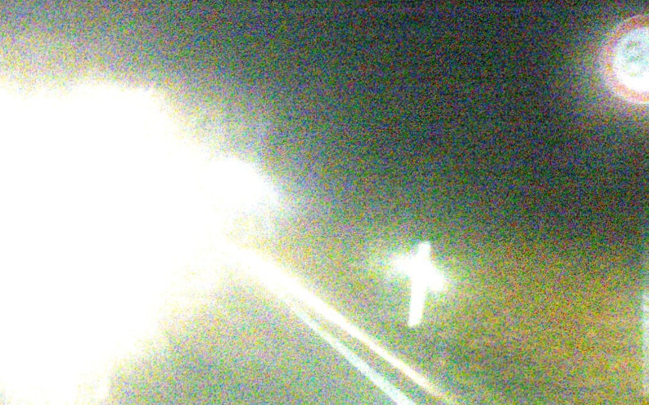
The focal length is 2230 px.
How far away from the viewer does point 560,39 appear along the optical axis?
1494 centimetres

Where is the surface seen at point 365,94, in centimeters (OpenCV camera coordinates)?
(28, -72, 1504)

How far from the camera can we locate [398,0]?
590 inches

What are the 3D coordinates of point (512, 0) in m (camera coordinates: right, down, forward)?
(1.25, -1.33, 14.90)

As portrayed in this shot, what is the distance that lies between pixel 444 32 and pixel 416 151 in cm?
84

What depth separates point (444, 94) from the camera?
591 inches

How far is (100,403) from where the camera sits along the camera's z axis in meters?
16.8

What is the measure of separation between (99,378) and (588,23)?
5.55 meters

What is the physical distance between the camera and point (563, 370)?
17632 mm

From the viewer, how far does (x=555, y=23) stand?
1497cm

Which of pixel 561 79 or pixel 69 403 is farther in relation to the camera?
pixel 69 403

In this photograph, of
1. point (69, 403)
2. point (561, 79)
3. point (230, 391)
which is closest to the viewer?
point (561, 79)

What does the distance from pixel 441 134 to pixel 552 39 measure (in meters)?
0.97

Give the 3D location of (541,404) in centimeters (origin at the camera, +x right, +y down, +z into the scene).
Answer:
(148, 136, 1528)

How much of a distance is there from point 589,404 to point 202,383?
4.45 meters

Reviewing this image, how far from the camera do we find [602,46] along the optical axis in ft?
49.0

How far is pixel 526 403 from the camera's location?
15.1 meters

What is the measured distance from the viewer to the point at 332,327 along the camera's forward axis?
1056 inches

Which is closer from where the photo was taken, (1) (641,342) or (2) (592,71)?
(2) (592,71)

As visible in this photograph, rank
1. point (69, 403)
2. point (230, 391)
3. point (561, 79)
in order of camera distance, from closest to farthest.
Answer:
point (561, 79)
point (69, 403)
point (230, 391)

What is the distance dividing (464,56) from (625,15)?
1091 millimetres

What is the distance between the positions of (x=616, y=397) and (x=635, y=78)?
2.12 m

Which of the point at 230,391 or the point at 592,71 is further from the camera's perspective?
the point at 230,391
